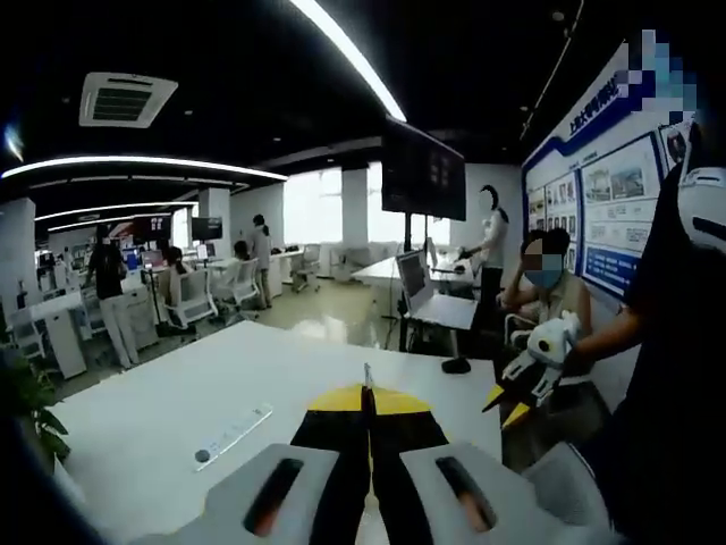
Estimate the distance from the camera to the spot at [323, 229]. Roughly is fine. Answer in a sentence.
Answer: The depth of the spot at [323, 229] is 5.5m.
Please tell me the depth of the spot at [526, 227] as seen from the camera. Roughly is fine. Answer in a sentence.
Answer: From where the picture was taken, the spot at [526, 227] is about 3.6m away.
What is the direct line distance between the spot at [366, 78] and the spot at [526, 227]? Roughly is fine. Answer in a sentence.
Answer: The spot at [526, 227] lies at a distance from the spot at [366, 78] of about 3.7m.
How far apart are the spot at [323, 229] and the spot at [184, 221] in real space, point to point? Roughly is fine. Answer in a sentence.
Answer: The straight-line distance between the spot at [323, 229] and the spot at [184, 221] is 4.5m.
How far into the scene is the spot at [263, 181], counting from the camera? Roughly is fine. Answer in a sentence.
Answer: From the lens, the spot at [263, 181] is about 5.7m away.
